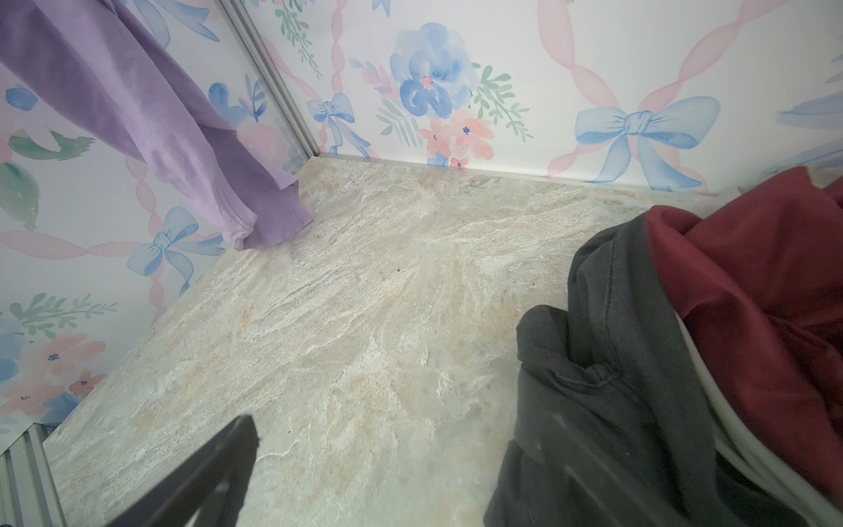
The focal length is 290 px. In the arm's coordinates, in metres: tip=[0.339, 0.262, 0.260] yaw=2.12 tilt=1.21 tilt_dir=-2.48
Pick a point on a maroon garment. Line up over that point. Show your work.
Maroon garment: pixel (747, 266)
Going straight down, the gripper lands at: (472, 504)
Offset right in the picture ~ 0.208 m
Offset up in the picture ~ 0.100 m
Picture right, in the arm's axes = (cos(yaw), sin(yaw)) = (cos(2.12), sin(2.12)) = (-0.522, 0.853)
Picture up, in the arm's axes = (-sin(yaw), cos(yaw)) = (-0.853, -0.522)
Move = offset right * picture right + offset up * picture up = 0.208 * (-0.522, 0.853) + 0.100 * (-0.853, -0.522) = (-0.194, 0.125) m
Goal = tip + move = (0.339, 0.262) + (-0.194, 0.125) = (0.145, 0.387) m
Distance to move = sqrt((-0.194)**2 + 0.125**2) = 0.231 m
Lined up before moving (within 0.02 m)? 0.231 >= 0.02, so no
